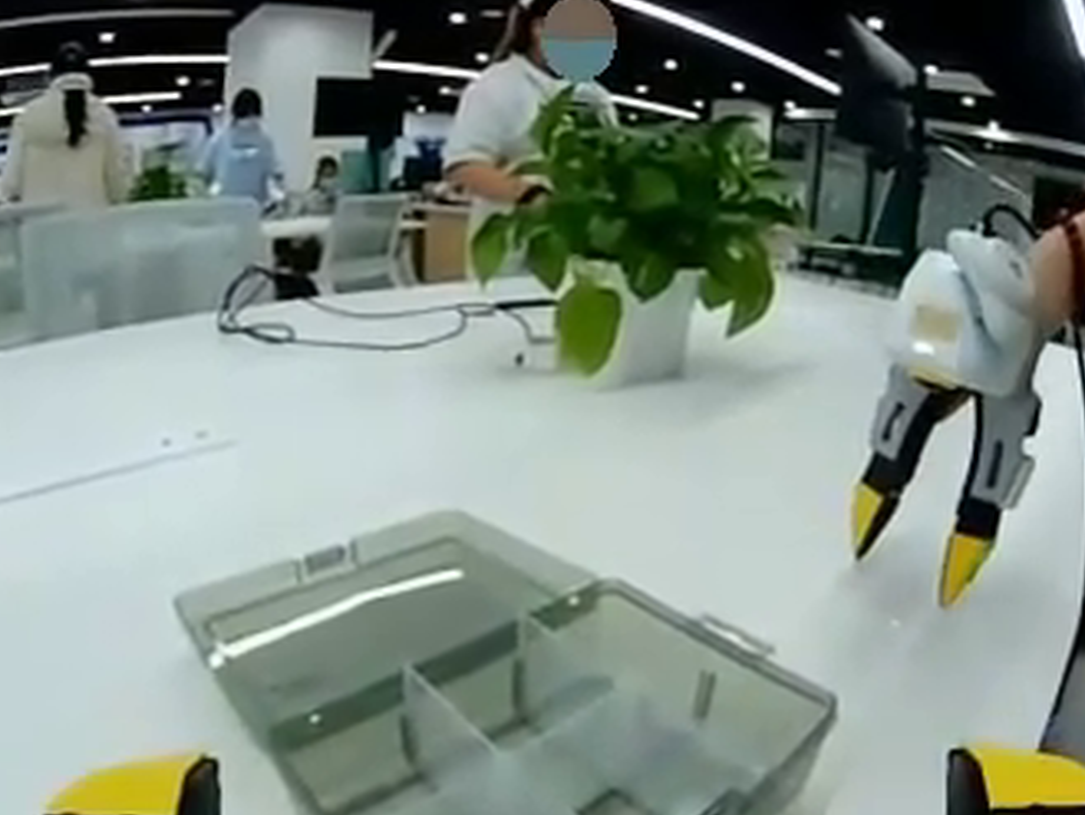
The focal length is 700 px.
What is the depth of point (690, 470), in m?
0.54
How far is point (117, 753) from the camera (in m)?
0.22
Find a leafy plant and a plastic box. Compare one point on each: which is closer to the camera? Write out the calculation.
Leafy plant: pixel (661, 202), depth ~ 64.6 cm
Plastic box: pixel (446, 730), depth ~ 21.1 cm
Comparison: 21.1 < 64.6
Closer: plastic box
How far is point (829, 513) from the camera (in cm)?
47.8
